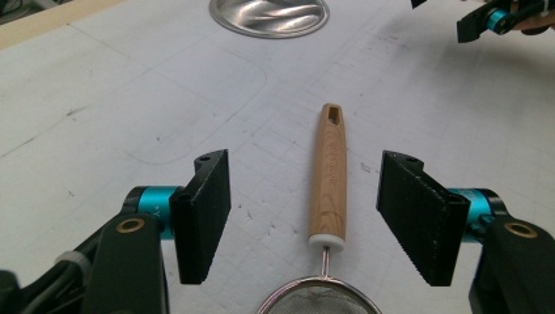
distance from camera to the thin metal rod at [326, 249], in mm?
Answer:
Its depth is about 159 mm.
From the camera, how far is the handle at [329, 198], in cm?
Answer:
Around 16.9 cm.
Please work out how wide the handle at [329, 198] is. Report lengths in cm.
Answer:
2.1 cm or so.
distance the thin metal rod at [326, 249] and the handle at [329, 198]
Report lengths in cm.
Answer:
roughly 2.9 cm
